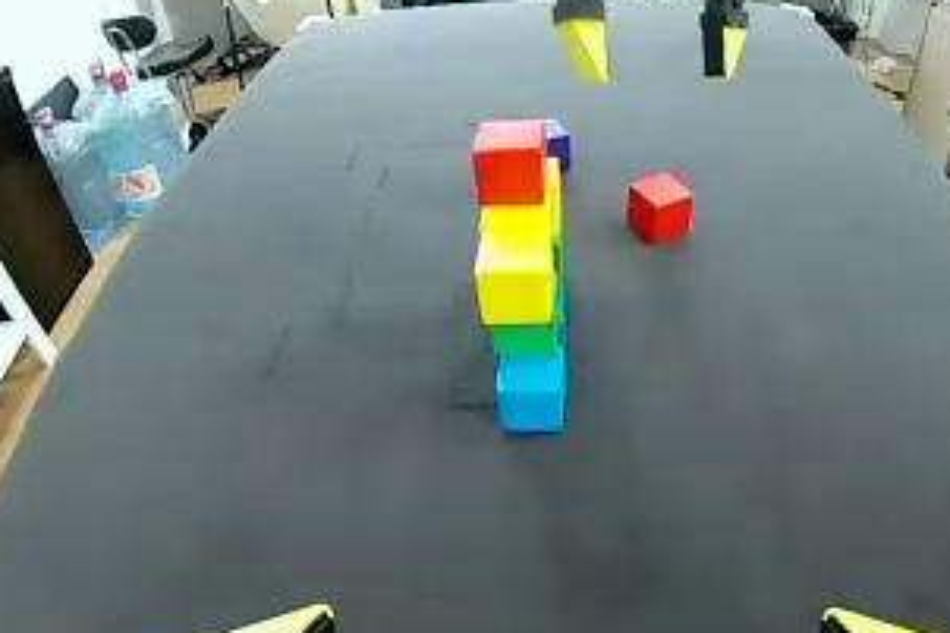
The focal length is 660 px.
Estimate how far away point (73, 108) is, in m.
1.70
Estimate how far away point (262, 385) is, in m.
0.35
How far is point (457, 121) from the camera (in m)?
0.54
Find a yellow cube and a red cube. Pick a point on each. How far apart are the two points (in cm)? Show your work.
Yellow cube: pixel (514, 266), depth ≈ 27.3 cm
Red cube: pixel (514, 155), depth ≈ 28.0 cm
Gap in the image plane ≈ 5.1 cm
Depth gap = 28.0 - 27.3 = 0.7 cm
Total distance = sqrt(gap in the image plane^2 + depth gap^2) = sqrt(5.1^2 + 0.7^2) = 5.1 cm
